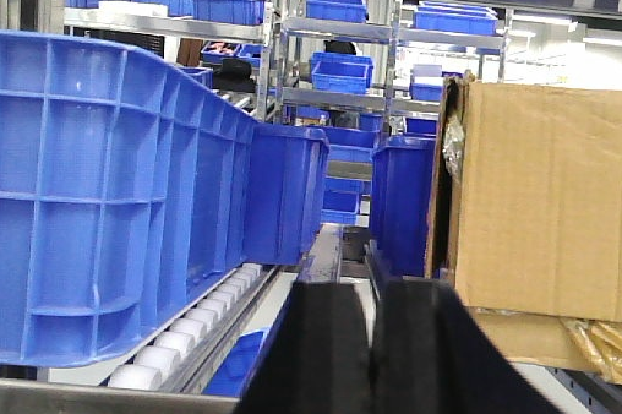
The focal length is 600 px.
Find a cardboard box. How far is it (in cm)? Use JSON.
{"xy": [603, 206], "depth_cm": 40.8}
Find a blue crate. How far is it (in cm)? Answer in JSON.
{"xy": [113, 232], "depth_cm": 31.6}
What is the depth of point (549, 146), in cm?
41.4
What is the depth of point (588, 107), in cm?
41.5
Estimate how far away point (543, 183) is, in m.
0.412
